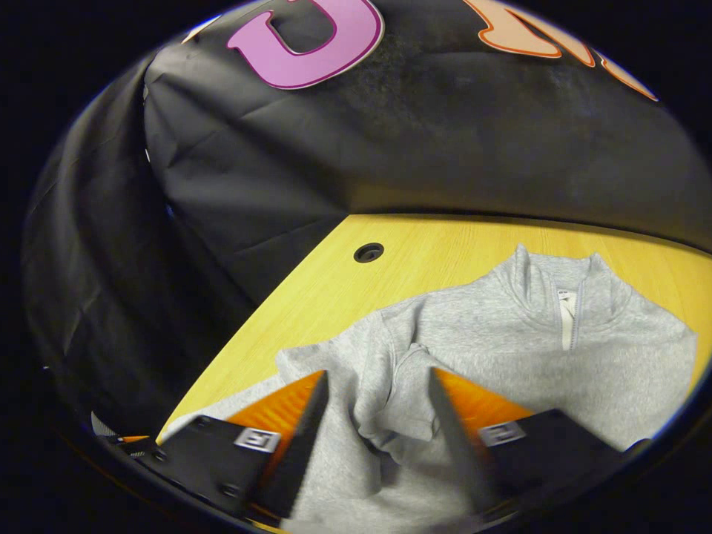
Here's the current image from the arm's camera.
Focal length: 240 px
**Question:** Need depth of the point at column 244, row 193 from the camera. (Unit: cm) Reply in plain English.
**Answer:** Close to 43.8 cm.

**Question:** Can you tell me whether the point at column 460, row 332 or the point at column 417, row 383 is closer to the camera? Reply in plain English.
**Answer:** That's the point at column 417, row 383.

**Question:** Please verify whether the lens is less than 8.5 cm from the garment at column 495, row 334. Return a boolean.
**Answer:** false

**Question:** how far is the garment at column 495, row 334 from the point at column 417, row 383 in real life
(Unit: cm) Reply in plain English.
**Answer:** Just about 9.7 cm.

